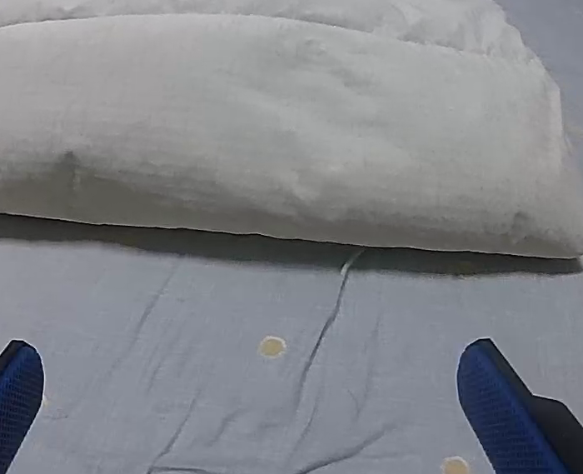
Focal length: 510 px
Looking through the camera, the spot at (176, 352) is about 25 centimeters away.
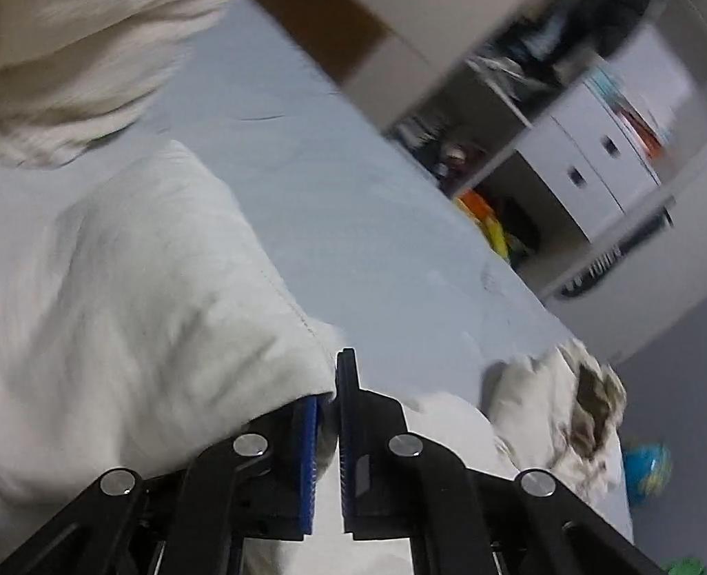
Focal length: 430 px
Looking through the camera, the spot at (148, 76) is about 35 centimeters away.
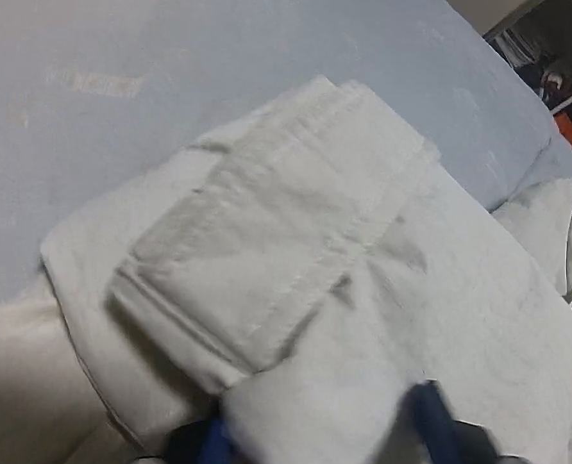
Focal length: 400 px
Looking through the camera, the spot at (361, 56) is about 41 centimeters away.
